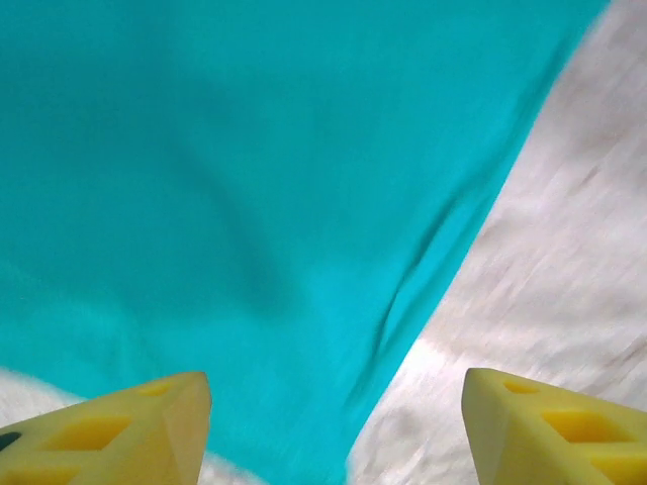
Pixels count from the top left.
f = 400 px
the depth at the point at (76, 267)?
A: 52 cm
B: 28 cm
C: 15 cm
D: 8 cm
Answer:
C
What's the distance between the point at (402, 185) and the point at (76, 267)?
A: 23 cm
B: 14 cm
C: 9 cm
D: 37 cm
Answer:
B
distance camera the point at (358, 259)
A: 78 cm
B: 161 cm
C: 38 cm
D: 19 cm
Answer:
D
Which sits closer to the camera, the point at (402, 185) or the point at (557, 210), in this frame?
A: the point at (402, 185)
B: the point at (557, 210)
Answer:
A
how far is the point at (75, 116) from the point at (358, 259) in real life
A: 3 cm
B: 1 cm
C: 13 cm
D: 6 cm
Answer:
C
